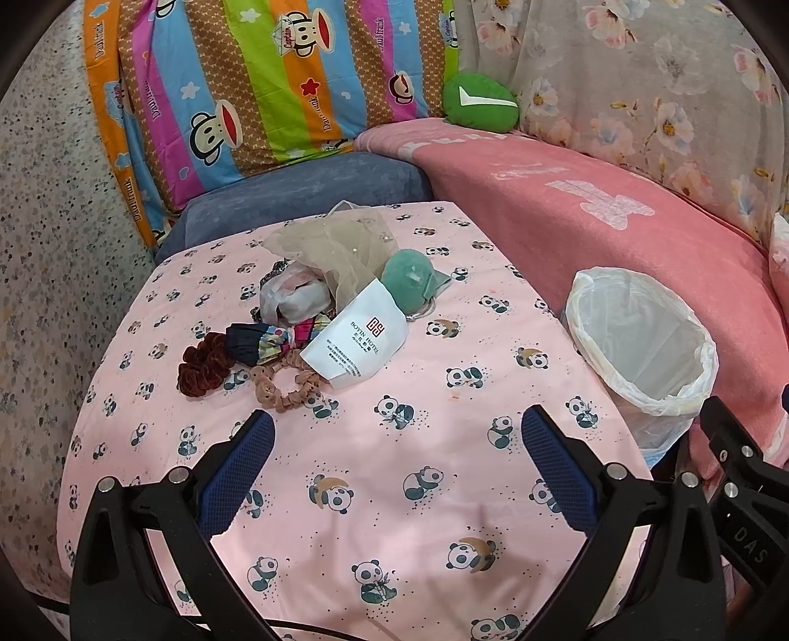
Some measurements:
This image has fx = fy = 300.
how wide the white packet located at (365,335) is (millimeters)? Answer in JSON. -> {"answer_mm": 65}
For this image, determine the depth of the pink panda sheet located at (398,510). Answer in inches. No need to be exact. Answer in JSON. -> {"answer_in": 8}
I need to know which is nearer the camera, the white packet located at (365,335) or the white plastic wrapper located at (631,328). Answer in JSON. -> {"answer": "white packet"}
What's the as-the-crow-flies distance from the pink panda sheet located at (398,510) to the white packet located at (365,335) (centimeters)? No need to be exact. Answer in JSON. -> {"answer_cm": 16}
